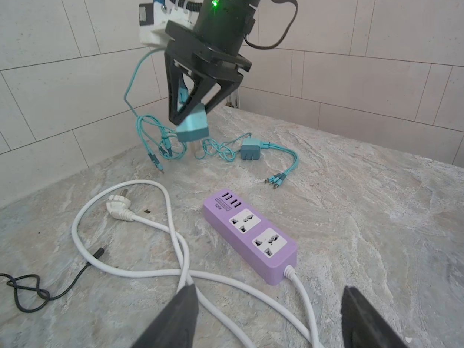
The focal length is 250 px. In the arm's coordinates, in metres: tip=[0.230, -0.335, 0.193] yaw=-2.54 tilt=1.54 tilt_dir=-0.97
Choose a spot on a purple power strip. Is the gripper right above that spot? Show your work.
Purple power strip: at (250, 238)
Where the gripper would land: below the picture
Error right in the picture ≈ -0.023 m
Error up in the picture ≈ 0.178 m
Picture right, in the arm's axes = (cos(yaw), sin(yaw)) = (cos(-2.54), sin(-2.54)) = (-0.824, -0.566)
Picture up, in the arm's axes = (-sin(yaw), cos(yaw)) = (0.566, -0.824)
Move = error right * picture right + error up * picture up = -0.023 * (-0.824, -0.566) + 0.178 * (0.566, -0.824) = (0.120, -0.134) m
Target = tip + move = (0.230, -0.335) + (0.120, -0.134) = (0.350, -0.469) m
Length of the move = sqrt(0.120^2 + (-0.134)^2) = 0.180 m
Lined up (within 0.02 m)? 0.180 >= 0.02, so no
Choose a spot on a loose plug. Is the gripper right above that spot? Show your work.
Loose plug: at (119, 207)
Where the gripper would land: below the picture
Error right in the picture ≈ -0.233 m
Error up in the picture ≈ 0.253 m
Picture right, in the arm's axes = (cos(yaw), sin(yaw)) = (cos(-2.54), sin(-2.54)) = (-0.824, -0.566)
Picture up, in the arm's axes = (-sin(yaw), cos(yaw)) = (0.566, -0.824)
Move = error right * picture right + error up * picture up = -0.233 * (-0.824, -0.566) + 0.253 * (0.566, -0.824) = (0.335, -0.077) m
Target = tip + move = (0.230, -0.335) + (0.335, -0.077) = (0.565, -0.412) m
Length of the move = sqrt(0.335^2 + (-0.077)^2) = 0.344 m
Lined up (within 0.02 m)? 0.344 >= 0.02, so no
